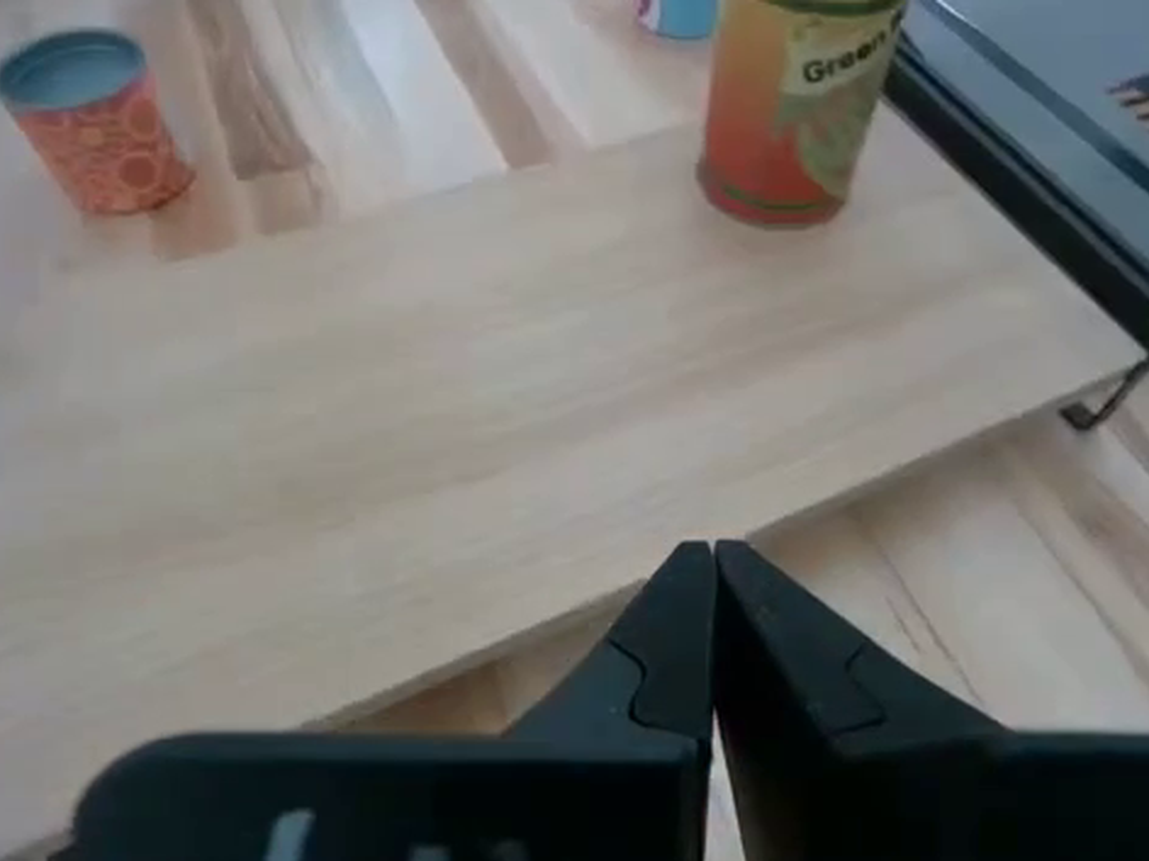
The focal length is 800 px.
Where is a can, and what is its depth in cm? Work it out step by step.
Location: (74, 81)
Opposite edges: (34, 148), (153, 99)
Apparent size = √((153 - 34)² + (148 - 99)²) = 129 px
Actual size ≈ 5.6 cm
Distance from the camera = focal length × actual size / apparent size = 800 × 5.6 / 129 = 34.7 cm
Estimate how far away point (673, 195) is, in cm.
34.2
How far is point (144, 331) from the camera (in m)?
0.289
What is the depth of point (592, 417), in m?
0.275
